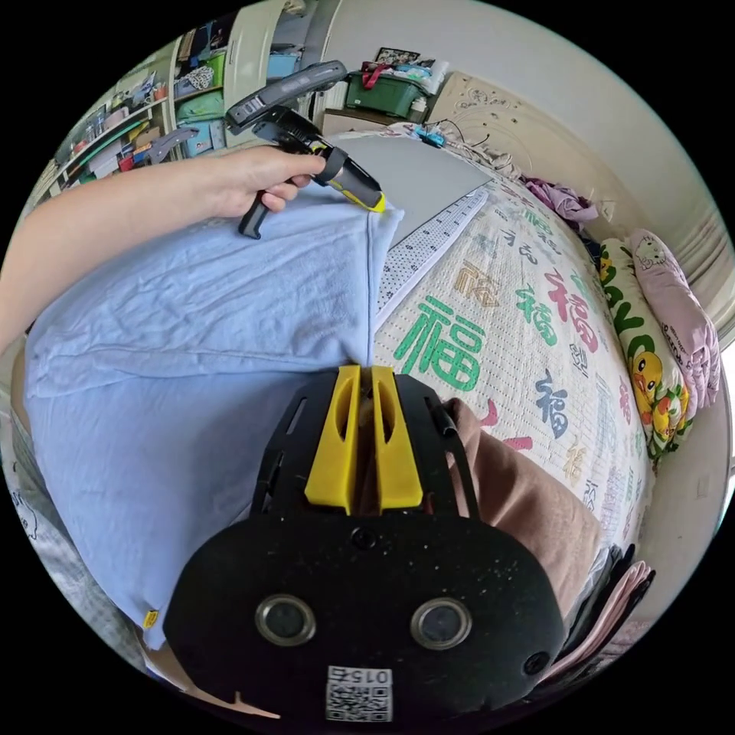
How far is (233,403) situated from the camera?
18.1 centimetres

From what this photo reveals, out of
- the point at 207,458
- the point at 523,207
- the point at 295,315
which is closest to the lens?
the point at 207,458

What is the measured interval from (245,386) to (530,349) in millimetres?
411

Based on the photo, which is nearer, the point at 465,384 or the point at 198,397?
the point at 198,397

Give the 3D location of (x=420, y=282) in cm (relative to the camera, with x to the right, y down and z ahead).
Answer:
(8.4, -13.6, 30.4)

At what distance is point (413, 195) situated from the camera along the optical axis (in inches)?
15.94

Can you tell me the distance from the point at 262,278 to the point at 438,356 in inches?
9.45

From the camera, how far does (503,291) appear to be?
343mm

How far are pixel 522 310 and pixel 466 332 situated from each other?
17.2cm

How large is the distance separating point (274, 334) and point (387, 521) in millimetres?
207

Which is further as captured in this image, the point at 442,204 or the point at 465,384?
the point at 442,204

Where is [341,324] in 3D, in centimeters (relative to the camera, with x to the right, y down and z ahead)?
(-2.4, -5.2, 22.6)

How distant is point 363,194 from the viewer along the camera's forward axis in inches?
11.01

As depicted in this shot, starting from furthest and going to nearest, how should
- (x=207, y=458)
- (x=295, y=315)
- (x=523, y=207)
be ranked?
(x=523, y=207) > (x=295, y=315) > (x=207, y=458)

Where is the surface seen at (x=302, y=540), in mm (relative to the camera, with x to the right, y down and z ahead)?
(-16, 42, 44)

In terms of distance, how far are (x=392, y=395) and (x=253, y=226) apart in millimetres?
301

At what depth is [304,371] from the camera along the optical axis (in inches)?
8.07

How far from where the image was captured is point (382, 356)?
9.65 inches

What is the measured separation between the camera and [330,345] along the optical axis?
8.42 inches

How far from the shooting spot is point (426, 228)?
35.7 centimetres

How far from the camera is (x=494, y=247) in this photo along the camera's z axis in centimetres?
40.3

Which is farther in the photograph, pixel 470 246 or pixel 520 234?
pixel 520 234

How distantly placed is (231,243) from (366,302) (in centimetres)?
22.8
